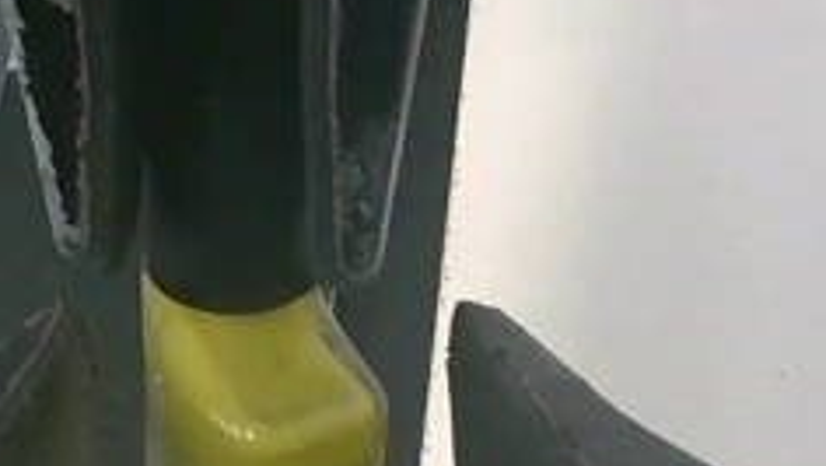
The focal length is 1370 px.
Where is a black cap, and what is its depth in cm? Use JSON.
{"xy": [225, 141], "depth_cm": 10.4}
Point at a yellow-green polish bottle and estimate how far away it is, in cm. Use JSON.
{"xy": [264, 411], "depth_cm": 11.2}
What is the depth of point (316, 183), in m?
0.105
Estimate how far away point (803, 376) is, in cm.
35.6
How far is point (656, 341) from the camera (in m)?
0.373
